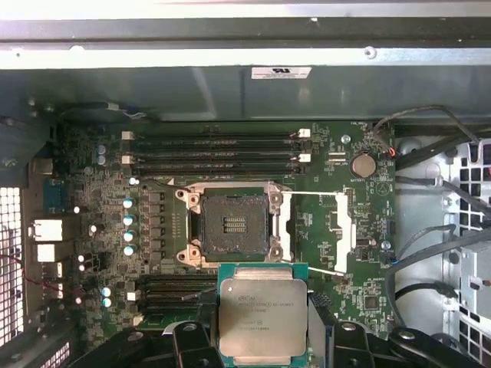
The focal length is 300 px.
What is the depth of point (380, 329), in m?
0.275
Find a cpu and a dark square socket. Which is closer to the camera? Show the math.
Cpu: at (262, 316), depth ~ 14.4 cm
Dark square socket: at (232, 224), depth ~ 27.0 cm
Compare the depths: 14.4 < 27.0
Closer: cpu
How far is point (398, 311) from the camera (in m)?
0.266
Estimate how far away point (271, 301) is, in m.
0.144
